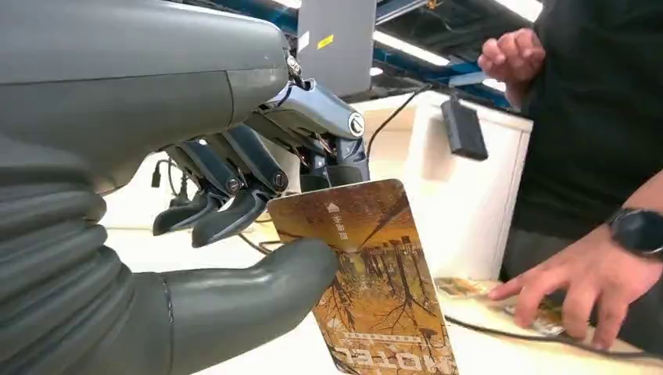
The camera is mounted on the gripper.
Roughly how far is the surface at (607, 119) from the surface at (587, 126) in the actual scene? Report lengths in m. Approximately 0.020 metres.
Could you work out the distance between the surface at (582, 184) and the surface at (439, 260)? Report lengths in m. Approximately 0.204 metres.
From where this photo was taken, how far away is the surface at (526, 191)? Report lengths in m. Approximately 0.480 metres.
Tell me how far into the scene the surface at (587, 126) sits, measured from the camera. Report lengths in m. Approximately 0.416 metres.
What's the depth to the surface at (584, 133)? Report lengths in m. Approximately 0.418 metres.
The surface at (438, 109) from the surface at (526, 191), distance? Report lengths in m. Approximately 0.200 metres.
How far away from the viewer does the surface at (439, 260) sit? Report lengths in m. Approximately 0.430 metres.
Depth reading at the surface at (438, 109)? Report lengths in m. Approximately 0.394 metres.
